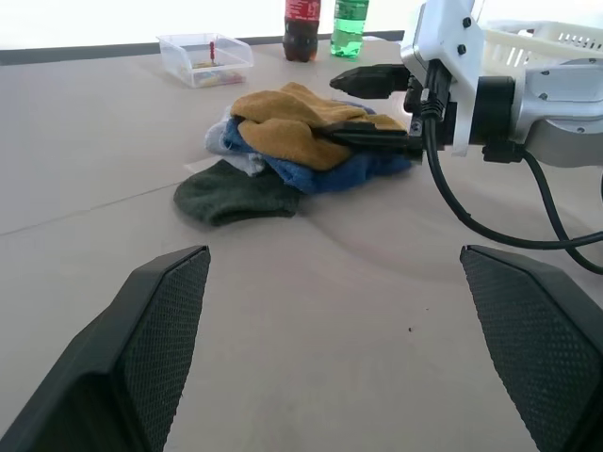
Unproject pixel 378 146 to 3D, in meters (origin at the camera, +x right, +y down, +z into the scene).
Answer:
(0.063, -0.067, 0.303)

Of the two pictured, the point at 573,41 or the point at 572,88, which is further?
the point at 573,41

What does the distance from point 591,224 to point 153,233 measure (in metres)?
0.36

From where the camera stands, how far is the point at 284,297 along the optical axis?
0.757 ft

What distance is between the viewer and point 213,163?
36.4 centimetres

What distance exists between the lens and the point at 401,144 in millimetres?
293

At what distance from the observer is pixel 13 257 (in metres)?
0.24

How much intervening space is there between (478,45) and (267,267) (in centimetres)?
19.9

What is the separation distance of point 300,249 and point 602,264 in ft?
0.73

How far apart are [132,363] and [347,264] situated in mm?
208

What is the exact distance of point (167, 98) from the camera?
19.74 inches

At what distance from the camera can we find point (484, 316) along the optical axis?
93 mm

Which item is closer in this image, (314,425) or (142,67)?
(314,425)

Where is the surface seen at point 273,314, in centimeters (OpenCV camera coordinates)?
(-1.7, 5.1, 21.9)

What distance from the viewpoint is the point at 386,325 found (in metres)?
0.22

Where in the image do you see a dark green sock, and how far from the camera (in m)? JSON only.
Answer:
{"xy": [232, 193], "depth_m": 0.300}

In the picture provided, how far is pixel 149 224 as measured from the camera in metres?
0.28

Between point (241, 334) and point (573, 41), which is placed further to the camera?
point (573, 41)
